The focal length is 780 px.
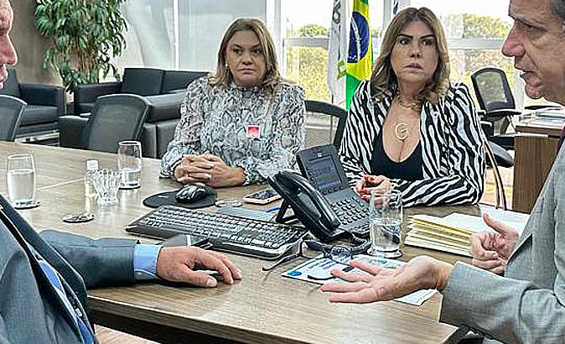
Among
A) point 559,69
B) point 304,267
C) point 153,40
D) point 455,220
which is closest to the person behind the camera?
point 559,69

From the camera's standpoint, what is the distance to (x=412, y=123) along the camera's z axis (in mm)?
2992

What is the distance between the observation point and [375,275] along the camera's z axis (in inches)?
55.2

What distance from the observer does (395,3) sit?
691 centimetres

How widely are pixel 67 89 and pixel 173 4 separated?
1630mm

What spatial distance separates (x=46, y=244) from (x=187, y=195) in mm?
903

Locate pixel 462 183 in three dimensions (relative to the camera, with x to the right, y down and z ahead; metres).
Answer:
(0.54, 0.03, 2.37)

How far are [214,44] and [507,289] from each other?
8194 millimetres

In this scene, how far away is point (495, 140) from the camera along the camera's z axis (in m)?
5.77

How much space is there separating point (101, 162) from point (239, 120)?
594mm

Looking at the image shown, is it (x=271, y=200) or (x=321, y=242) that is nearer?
(x=321, y=242)

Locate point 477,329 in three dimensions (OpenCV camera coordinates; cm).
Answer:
(32, 26, 130)

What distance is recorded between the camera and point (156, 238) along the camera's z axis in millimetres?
1994

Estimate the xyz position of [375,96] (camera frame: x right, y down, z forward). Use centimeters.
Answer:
(36, -30, 308)

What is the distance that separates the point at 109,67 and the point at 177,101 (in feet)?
11.0

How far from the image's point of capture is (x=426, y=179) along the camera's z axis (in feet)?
8.59

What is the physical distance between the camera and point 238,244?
1875mm

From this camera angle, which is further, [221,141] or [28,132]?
[28,132]

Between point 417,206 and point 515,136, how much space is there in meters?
2.33

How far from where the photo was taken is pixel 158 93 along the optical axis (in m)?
8.80

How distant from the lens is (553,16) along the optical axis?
1.34 m

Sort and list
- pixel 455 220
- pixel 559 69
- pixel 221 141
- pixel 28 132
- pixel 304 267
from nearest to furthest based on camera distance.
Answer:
1. pixel 559 69
2. pixel 304 267
3. pixel 455 220
4. pixel 221 141
5. pixel 28 132

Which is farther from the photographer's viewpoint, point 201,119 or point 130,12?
point 130,12
